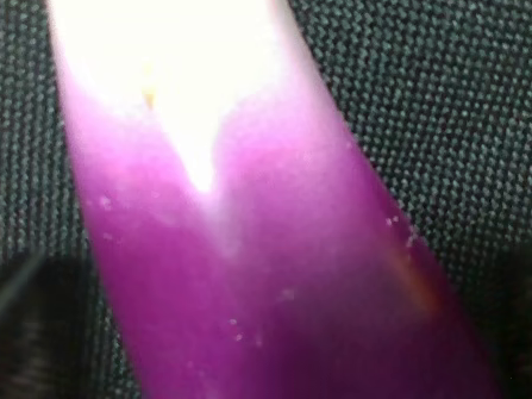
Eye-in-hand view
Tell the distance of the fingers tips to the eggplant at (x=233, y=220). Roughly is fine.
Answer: ~4 centimetres.
